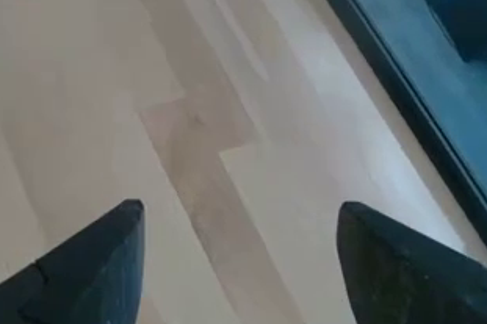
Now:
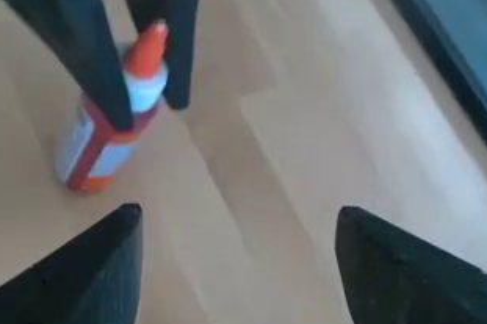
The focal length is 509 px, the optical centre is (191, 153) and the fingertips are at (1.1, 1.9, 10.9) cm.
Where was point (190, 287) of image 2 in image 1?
out of view
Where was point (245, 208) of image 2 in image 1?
[227, 264]
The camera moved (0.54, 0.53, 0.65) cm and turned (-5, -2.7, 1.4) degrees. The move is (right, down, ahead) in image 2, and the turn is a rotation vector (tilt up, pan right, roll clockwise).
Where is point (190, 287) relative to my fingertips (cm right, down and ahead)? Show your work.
In image 1: out of view, so can't triangulate
Estimated depth ≈ 27.9 cm
Right of the camera = (x − centre x) × depth / focal length = (190 − 191) × 27.9 / 509 = -0.1 cm
Down from the camera = (y − centre y) × depth / focal length = (287 − 153) × 27.9 / 509 = 7.3 cm
Offset = (right, down, depth) − fingertips = (-0.1, 7.3, 27.9) − (1.1, 1.9, 10.9) = (-1.2, 5.4, 17.0) cm
Between the fingers? no
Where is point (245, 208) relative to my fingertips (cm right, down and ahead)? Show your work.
In image 1: (227, 264)
Lens distortion: small
With the camera's turn undone = (227, 264) rotated by (5, 2.7, -1.4) degrees = (253, 217)
Shift in y = 217 − 208 = 9 px, too small to triangulate
Estimated depth ≈ 31.8 cm
Right of the camera = (x − centre x) × depth / focal length = (245 − 191) × 31.8 / 509 = 3.4 cm
Down from the camera = (y − centre y) × depth / focal length = (208 − 153) × 31.8 / 509 = 3.4 cm
Offset = (right, down, depth) − fingertips = (3.4, 3.4, 31.8) − (1.1, 1.9, 10.9) = (2.3, 1.5, 20.9) cm
Between the fingers? no
